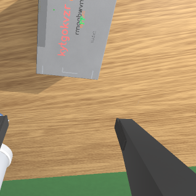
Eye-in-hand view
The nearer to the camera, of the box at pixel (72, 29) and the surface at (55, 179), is the box at pixel (72, 29).
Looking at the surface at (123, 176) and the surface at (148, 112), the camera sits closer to the surface at (148, 112).
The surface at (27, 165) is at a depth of 48.3 cm.
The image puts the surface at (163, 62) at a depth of 36.8 cm.
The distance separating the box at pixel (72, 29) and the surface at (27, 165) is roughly 39.6 cm.
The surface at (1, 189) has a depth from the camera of 209.3 cm.
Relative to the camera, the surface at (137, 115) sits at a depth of 43.0 cm.
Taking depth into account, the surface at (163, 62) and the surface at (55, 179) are 205.9 cm apart.
